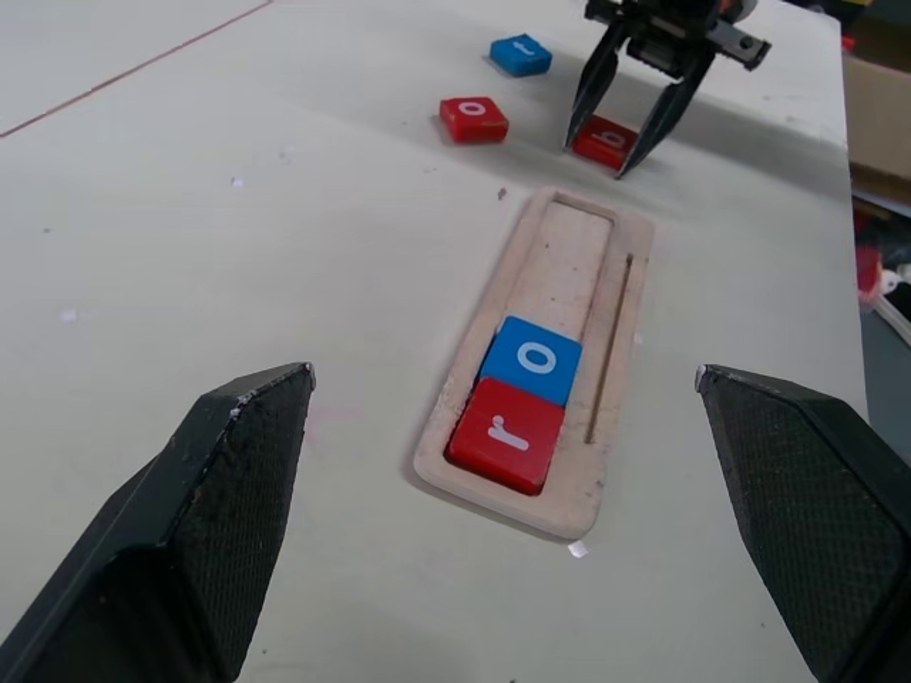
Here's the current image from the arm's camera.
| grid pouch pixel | Grid pouch not visible |
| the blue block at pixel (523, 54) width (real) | 4 centimeters |
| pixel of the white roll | Can't see any white roll |
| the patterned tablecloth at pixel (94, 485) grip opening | Not in frame |
